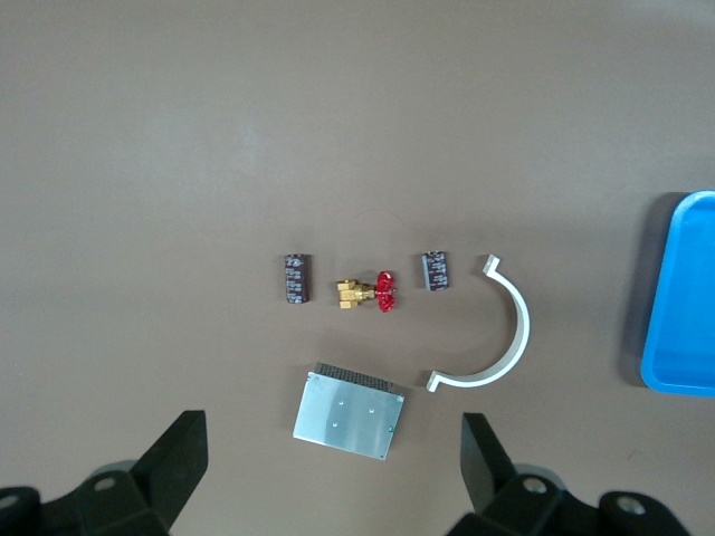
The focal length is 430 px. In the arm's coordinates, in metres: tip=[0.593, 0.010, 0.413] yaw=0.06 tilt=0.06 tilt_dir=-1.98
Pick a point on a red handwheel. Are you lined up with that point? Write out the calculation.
Red handwheel: at (385, 289)
Where the gripper would land: (362, 275)
Error right in the picture ≈ 0.030 m
Error up in the picture ≈ -0.013 m
Picture right, in the arm's axes = (cos(yaw), sin(yaw)) = (cos(0.06), sin(0.06)) = (0.998, 0.060)
Picture up, in the arm's axes = (-sin(yaw), cos(yaw)) = (-0.060, 0.998)
Move = error right × picture right + error up × picture up = 0.030 × (0.998, 0.060) + (-0.013) × (-0.060, 0.998) = (0.031, -0.011) m
Goal = tip + move = (0.593, 0.010) + (0.031, -0.011) = (0.624, -0.001) m
Distance to move = √(0.031² + (-0.011)²) = 0.033 m
Lined up (within 0.02 m)? 0.033 ≥ 0.02, so no
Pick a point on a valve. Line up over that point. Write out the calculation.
Valve: at (353, 293)
Where the gripper would land: (362, 275)
Error right in the picture ≈ -0.010 m
Error up in the picture ≈ -0.019 m
Picture right, in the arm's axes = (cos(yaw), sin(yaw)) = (cos(0.06), sin(0.06)) = (0.998, 0.060)
Picture up, in the arm's axes = (-sin(yaw), cos(yaw)) = (-0.060, 0.998)
Move = error right × picture right + error up × picture up = -0.010 × (0.998, 0.060) + (-0.019) × (-0.060, 0.998) = (-0.009, -0.020) m
Goal = tip + move = (0.593, 0.010) + (-0.009, -0.020) = (0.584, -0.010) m
Distance to move = √((-0.009)² + (-0.020)²) = 0.022 m
Lined up before the move (within 0.02 m)? 0.022 ≥ 0.02, so no
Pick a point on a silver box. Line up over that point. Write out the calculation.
Silver box: at (349, 412)
Where the gripper would land: (362, 275)
Error right in the picture ≈ -0.020 m
Error up in the picture ≈ -0.180 m
Picture right, in the arm's axes = (cos(yaw), sin(yaw)) = (cos(0.06), sin(0.06)) = (0.998, 0.060)
Picture up, in the arm's axes = (-sin(yaw), cos(yaw)) = (-0.060, 0.998)
Move = error right × picture right + error up × picture up = -0.020 × (0.998, 0.060) + (-0.180) × (-0.060, 0.998) = (-0.009, -0.181) m
Goal = tip + move = (0.593, 0.010) + (-0.009, -0.181) = (0.584, -0.171) m
Distance to move = √((-0.009)² + (-0.181)²) = 0.181 m
Lined up before the move (within 0.02 m)? 0.181 ≥ 0.02, so no
